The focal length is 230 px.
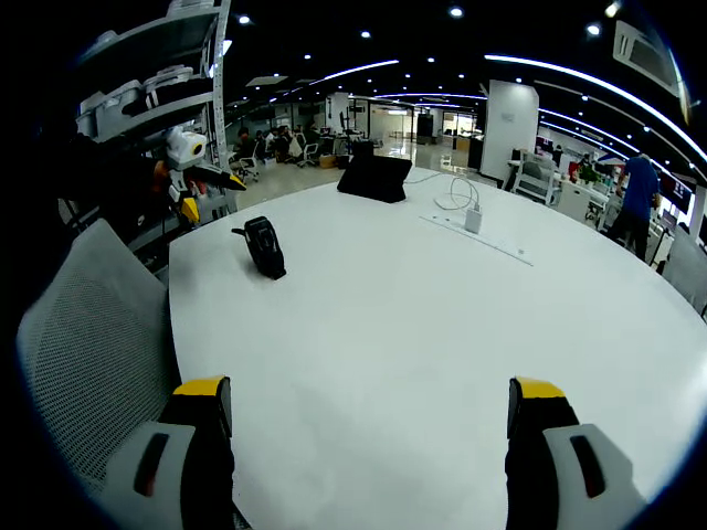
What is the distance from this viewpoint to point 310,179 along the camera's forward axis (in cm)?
382.2

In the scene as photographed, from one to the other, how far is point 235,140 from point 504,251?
228.01 inches

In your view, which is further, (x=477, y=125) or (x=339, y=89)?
(x=339, y=89)

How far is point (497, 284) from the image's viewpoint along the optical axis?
0.35 metres

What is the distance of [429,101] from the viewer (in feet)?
16.51

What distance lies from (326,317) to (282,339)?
6.5cm

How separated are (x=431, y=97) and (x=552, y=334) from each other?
6.95m

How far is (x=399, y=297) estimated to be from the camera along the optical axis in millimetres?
329

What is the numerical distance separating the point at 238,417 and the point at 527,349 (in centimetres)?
34.7

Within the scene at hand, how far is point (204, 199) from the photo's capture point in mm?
1010

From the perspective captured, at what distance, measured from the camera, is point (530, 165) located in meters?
2.17

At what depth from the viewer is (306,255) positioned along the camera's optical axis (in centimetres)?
42.4

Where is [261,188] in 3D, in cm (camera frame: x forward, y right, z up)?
(354.8, -172.7, 141.3)

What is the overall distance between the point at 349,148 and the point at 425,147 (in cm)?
194.6

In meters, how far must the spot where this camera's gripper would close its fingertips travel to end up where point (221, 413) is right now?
0.08

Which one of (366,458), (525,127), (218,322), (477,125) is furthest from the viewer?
(477,125)

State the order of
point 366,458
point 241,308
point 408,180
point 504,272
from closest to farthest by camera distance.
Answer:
point 366,458 < point 241,308 < point 504,272 < point 408,180

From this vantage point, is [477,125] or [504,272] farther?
[477,125]

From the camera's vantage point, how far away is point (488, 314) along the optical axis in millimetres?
294

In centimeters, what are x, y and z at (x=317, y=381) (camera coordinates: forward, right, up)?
(22.2, -4.7, -11.4)

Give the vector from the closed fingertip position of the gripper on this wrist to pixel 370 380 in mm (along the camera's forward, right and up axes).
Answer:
(99, 4, -51)

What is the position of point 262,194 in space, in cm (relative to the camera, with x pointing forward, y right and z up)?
(323.6, -154.3, 117.5)

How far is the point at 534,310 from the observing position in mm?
292

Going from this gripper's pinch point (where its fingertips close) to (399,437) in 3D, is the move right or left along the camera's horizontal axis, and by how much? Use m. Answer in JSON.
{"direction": "right", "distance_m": 0.029}

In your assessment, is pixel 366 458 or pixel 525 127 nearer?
pixel 366 458

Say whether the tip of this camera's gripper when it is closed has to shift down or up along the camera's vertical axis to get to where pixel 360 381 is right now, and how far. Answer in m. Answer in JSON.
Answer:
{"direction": "down", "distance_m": 0.052}

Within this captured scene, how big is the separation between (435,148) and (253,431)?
247.79 inches
